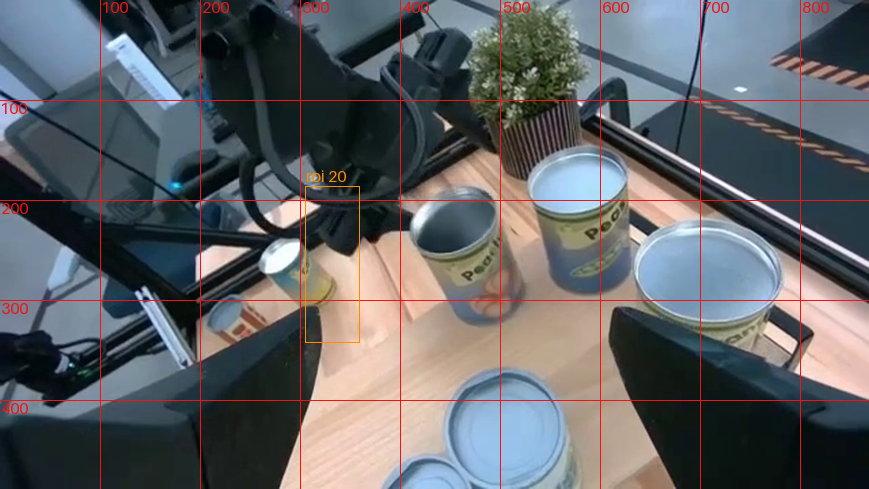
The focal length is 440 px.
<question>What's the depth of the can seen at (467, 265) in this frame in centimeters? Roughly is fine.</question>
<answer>32</answer>
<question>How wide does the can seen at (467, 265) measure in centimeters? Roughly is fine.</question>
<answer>6</answer>
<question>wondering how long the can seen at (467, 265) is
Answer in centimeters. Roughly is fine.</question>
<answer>12</answer>
